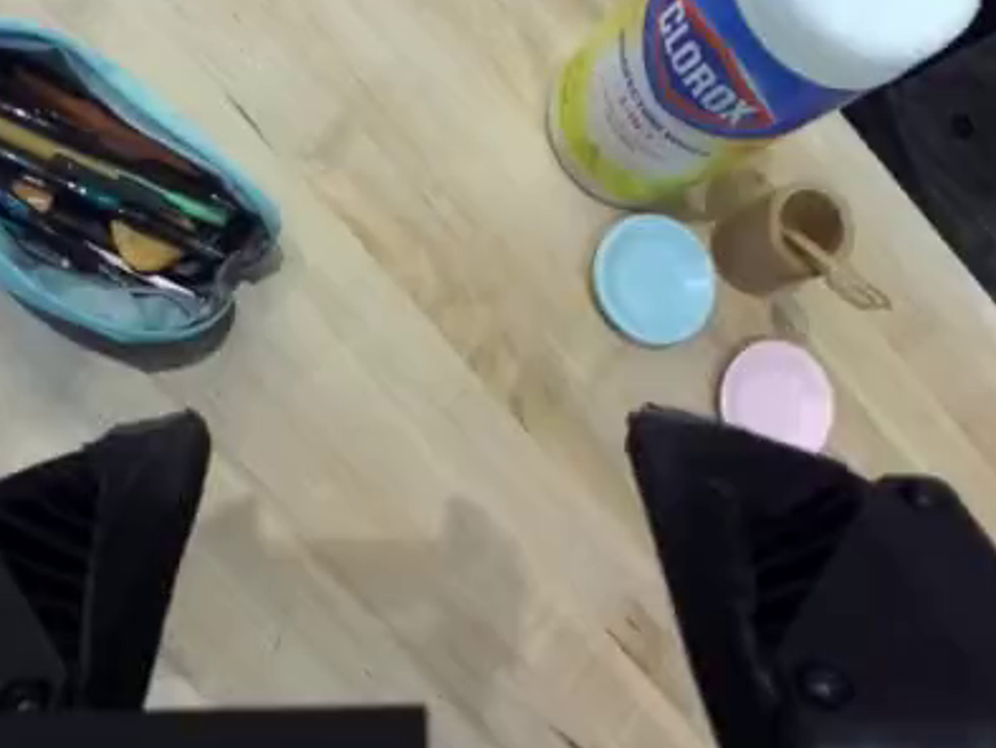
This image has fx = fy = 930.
Quick check: width of the blue lid?
(1) 2 inches (2) 5 inches (3) 3 inches (4) 7 inches

3

From the camera's point of view, which is nearer: the blue lid or the teal bag?
(1) the teal bag (2) the blue lid

1

